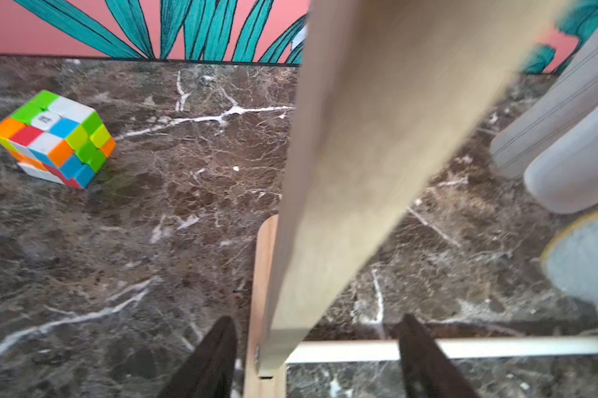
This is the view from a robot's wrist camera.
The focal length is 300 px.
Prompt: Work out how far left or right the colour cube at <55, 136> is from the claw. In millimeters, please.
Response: I need to move sideways to line up with the colour cube at <55, 136>, and the move is 221mm to the left.

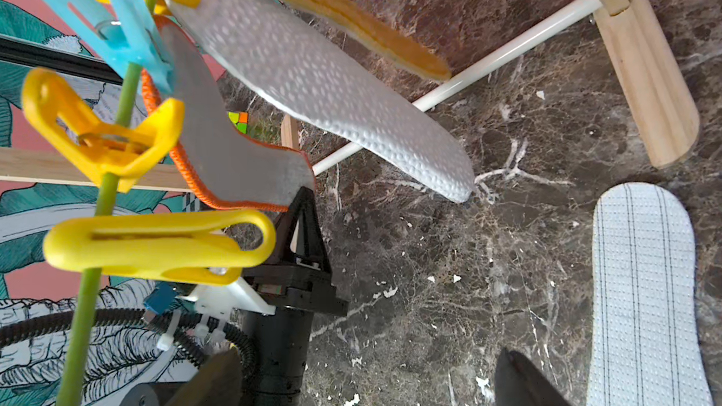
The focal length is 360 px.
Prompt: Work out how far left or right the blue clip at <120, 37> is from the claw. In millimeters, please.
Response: I need to move sideways to line up with the blue clip at <120, 37>, and the move is 93mm to the left.

